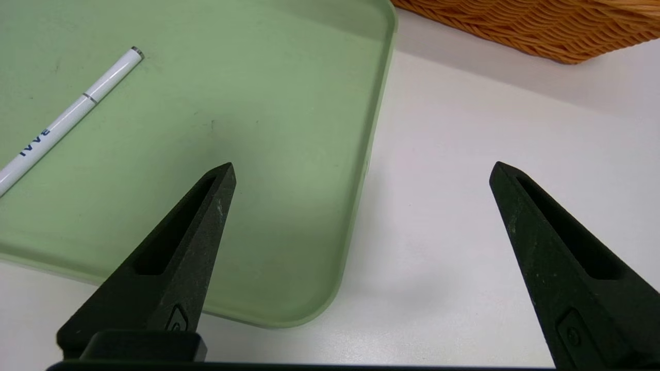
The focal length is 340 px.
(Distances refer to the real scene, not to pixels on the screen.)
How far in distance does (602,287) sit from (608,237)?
232 millimetres

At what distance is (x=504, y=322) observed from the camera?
0.708ft

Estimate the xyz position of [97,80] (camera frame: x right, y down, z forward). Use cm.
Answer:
(-15.7, -7.2, 22.1)

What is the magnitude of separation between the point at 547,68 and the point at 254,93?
0.25m

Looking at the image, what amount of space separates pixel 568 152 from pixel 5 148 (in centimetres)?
39.6

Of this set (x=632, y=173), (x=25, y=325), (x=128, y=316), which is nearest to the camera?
(x=128, y=316)

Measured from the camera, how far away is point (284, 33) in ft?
0.86

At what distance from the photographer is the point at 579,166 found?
0.866 feet

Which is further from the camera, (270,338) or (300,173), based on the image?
(300,173)

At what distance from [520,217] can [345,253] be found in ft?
0.40

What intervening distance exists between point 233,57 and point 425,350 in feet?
0.79

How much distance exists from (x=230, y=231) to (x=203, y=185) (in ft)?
0.37

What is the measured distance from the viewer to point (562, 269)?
0.08 meters

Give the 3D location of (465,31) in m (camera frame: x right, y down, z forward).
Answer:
(0.117, -0.138, 0.293)

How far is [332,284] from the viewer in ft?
0.67

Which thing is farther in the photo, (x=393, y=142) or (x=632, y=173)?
(x=632, y=173)

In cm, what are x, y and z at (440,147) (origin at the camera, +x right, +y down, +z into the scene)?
(8.1, -3.0, 25.1)

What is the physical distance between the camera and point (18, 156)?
0.640 ft

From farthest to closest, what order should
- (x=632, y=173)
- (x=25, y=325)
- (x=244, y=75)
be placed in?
(x=632, y=173) → (x=244, y=75) → (x=25, y=325)

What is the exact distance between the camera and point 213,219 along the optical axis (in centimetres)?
9.9

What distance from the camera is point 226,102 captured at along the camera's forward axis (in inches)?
9.28

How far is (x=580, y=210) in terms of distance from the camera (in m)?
0.25

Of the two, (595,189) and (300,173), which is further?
(595,189)
